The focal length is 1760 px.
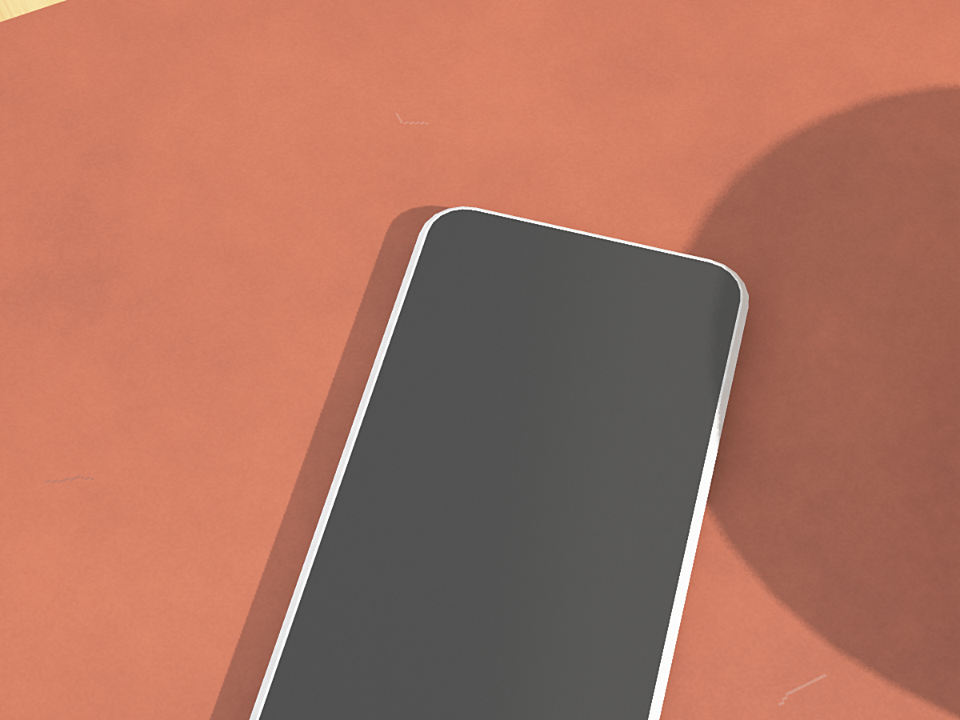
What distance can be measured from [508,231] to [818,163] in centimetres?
7.7

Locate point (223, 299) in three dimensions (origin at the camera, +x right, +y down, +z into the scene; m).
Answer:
(-0.056, -0.013, 0.382)

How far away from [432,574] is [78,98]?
0.498ft

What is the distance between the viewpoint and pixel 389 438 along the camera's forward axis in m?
0.35

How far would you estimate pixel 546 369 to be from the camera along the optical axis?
1.196 feet

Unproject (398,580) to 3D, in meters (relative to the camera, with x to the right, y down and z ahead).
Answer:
(-0.016, 0.042, 0.338)

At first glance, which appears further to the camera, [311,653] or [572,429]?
[572,429]

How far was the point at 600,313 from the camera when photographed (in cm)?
37.2

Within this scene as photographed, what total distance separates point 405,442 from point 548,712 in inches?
2.50

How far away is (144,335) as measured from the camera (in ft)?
1.24

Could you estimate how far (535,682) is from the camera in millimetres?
327

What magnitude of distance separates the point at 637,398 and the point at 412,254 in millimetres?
60

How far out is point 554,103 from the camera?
414 mm

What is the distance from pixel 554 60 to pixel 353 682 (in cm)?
16.8

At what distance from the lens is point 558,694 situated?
0.33 meters

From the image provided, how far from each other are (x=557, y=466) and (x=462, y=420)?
0.071ft

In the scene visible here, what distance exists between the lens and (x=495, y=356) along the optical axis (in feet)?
1.20

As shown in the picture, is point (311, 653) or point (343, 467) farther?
point (343, 467)

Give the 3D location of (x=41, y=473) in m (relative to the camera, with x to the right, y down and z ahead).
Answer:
(-0.089, 0.023, 0.358)

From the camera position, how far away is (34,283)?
0.38 meters
